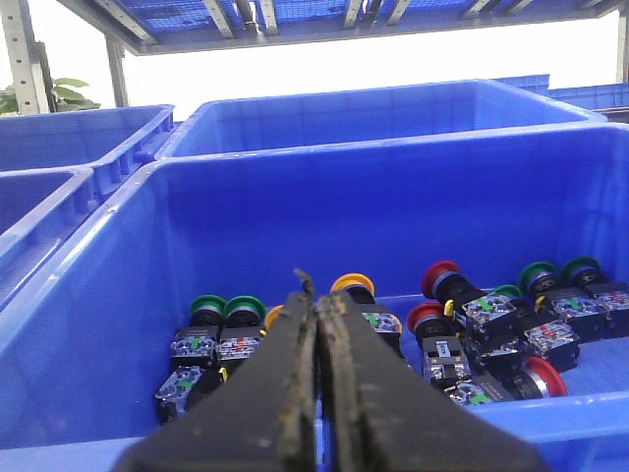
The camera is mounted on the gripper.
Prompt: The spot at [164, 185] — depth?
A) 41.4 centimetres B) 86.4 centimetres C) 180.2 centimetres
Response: A) 41.4 centimetres

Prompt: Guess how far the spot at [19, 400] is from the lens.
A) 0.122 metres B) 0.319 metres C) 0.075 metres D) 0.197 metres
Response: D) 0.197 metres

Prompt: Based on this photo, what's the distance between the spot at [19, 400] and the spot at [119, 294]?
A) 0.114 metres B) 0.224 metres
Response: A) 0.114 metres

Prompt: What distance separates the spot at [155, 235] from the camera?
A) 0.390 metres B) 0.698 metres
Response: A) 0.390 metres

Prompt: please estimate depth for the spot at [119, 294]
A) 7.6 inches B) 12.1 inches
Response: B) 12.1 inches

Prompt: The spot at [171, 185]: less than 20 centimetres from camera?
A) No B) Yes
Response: A) No

